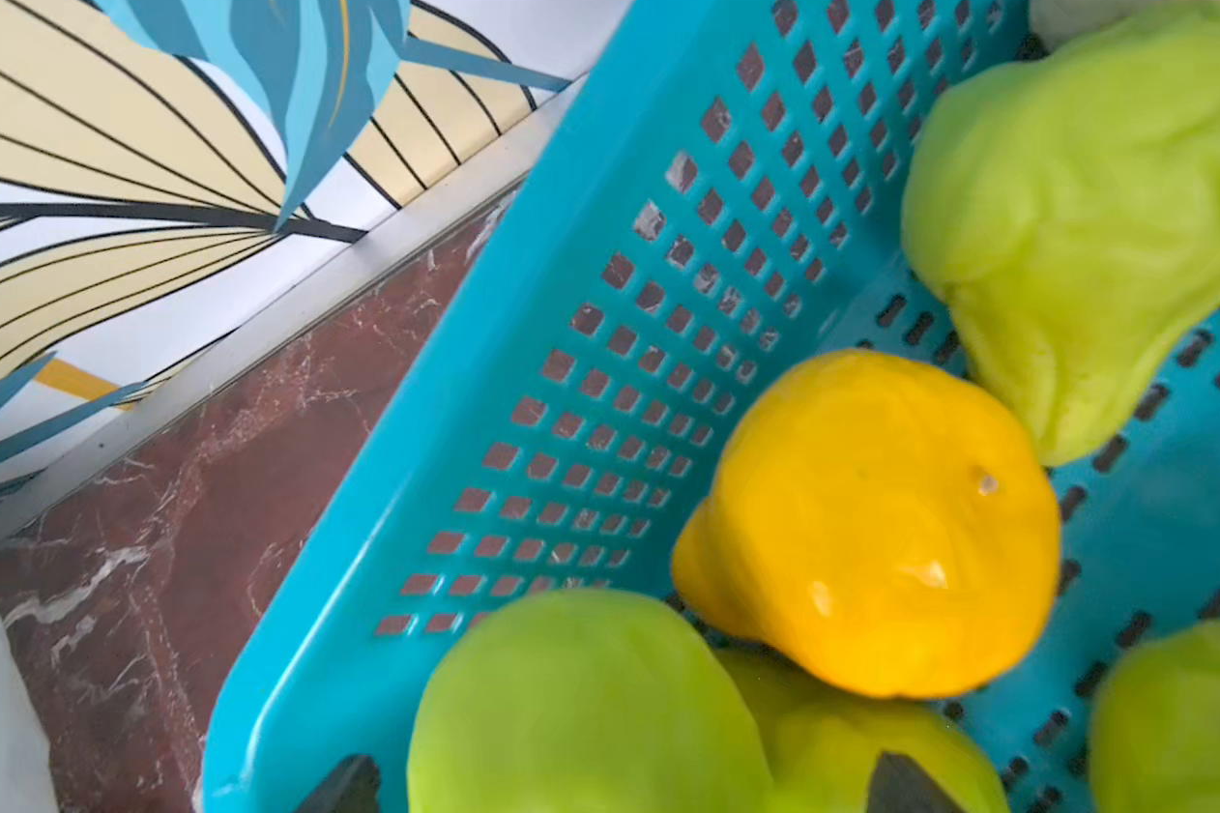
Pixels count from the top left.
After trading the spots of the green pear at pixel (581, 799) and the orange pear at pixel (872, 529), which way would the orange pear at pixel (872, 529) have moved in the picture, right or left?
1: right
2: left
2
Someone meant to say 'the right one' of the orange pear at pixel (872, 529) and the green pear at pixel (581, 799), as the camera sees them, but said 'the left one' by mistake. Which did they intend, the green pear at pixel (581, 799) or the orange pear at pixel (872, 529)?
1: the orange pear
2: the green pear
1
